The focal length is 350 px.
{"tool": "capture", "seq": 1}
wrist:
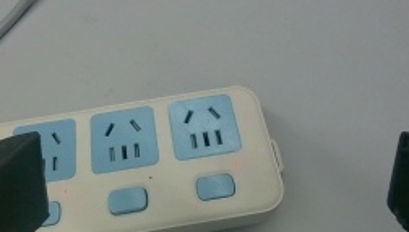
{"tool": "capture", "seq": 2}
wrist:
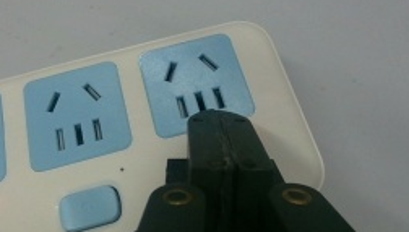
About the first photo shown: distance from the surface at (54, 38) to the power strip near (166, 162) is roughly 0.14 m
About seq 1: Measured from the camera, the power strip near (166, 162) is 0.17 m away.
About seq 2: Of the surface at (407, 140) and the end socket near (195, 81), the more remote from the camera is the surface at (407, 140).
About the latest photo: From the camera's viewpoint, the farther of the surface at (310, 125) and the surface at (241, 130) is the surface at (310, 125).
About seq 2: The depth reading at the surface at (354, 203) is 0.13 m.
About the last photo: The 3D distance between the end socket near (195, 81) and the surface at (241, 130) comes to 0.04 m.
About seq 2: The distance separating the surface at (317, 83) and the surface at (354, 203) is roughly 0.05 m.
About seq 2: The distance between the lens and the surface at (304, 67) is 0.16 m.
